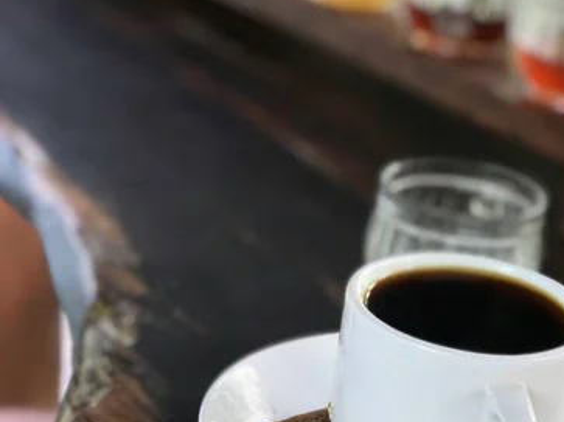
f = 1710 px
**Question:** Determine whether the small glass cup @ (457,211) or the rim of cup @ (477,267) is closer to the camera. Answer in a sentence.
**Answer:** Of the two, the small glass cup @ (457,211) and the rim of cup @ (477,267), the one nearest the camera is the rim of cup.

